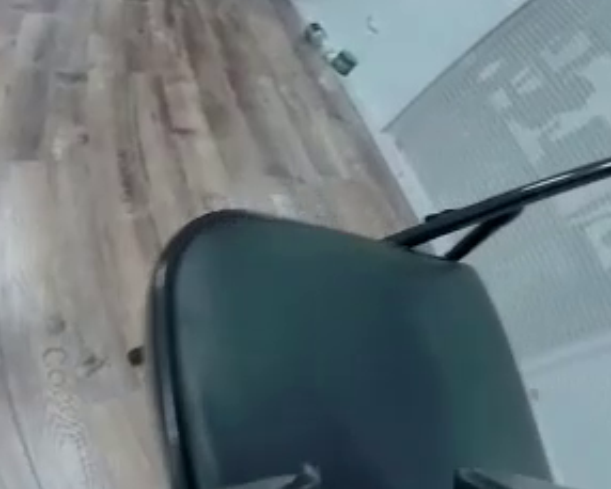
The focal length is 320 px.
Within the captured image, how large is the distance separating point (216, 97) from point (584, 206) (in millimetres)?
1193

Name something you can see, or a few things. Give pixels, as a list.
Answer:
- seat (321, 372)

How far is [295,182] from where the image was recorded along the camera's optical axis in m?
0.977

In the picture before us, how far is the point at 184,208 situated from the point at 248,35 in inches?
40.51

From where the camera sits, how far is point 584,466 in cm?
72.8

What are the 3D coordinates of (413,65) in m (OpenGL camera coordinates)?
(0.406, 0.763, -1.259)

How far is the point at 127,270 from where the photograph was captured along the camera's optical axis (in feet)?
1.955

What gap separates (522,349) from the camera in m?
0.964

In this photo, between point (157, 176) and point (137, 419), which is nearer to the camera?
point (137, 419)

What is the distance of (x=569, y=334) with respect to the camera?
829 millimetres

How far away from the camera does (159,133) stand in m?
0.819

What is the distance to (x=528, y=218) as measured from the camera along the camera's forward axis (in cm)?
94.9

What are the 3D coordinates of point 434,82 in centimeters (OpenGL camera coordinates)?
(47.7, 67.0, -120.0)

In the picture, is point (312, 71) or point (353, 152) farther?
point (312, 71)

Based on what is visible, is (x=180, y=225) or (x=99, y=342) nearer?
(x=99, y=342)

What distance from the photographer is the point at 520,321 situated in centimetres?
97.3

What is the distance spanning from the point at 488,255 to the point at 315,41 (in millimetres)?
1383

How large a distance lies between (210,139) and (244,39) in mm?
715
